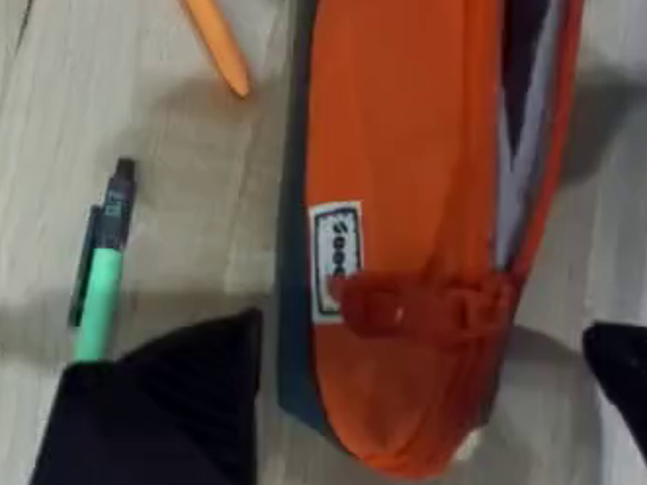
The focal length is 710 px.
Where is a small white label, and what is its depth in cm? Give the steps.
Location: (337, 216)
Edges: (335, 204), (338, 321)
Size in the image = sqrt((338 - 335)^2 + (321 - 204)^2) = 117 px
True size: about 3.6 cm
Distance = focal length * true size / size in the image = 710 * 3.6 / 117 = 21.8 cm
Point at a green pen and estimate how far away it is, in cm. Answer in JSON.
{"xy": [98, 286], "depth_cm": 24.7}
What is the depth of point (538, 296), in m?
0.27
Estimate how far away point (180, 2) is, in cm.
27.2
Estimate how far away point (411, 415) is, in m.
0.20
